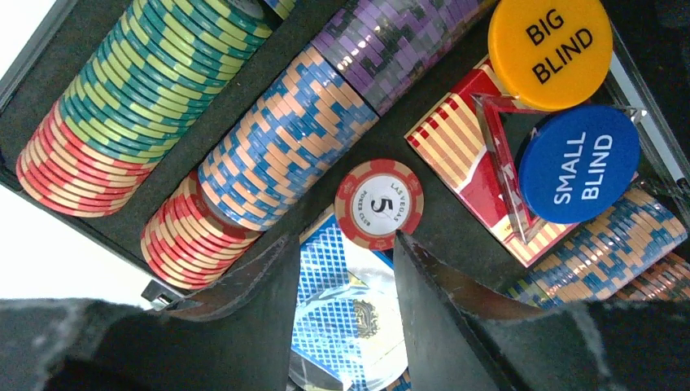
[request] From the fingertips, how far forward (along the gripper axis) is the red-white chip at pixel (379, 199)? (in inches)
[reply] approx. 0.5 in
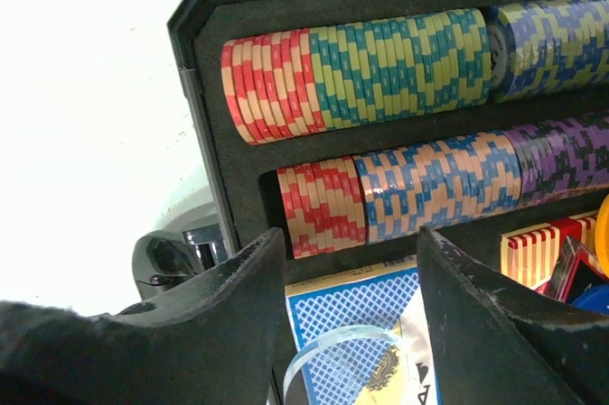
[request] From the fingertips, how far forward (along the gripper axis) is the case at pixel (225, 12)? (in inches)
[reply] approx. 2.2 in
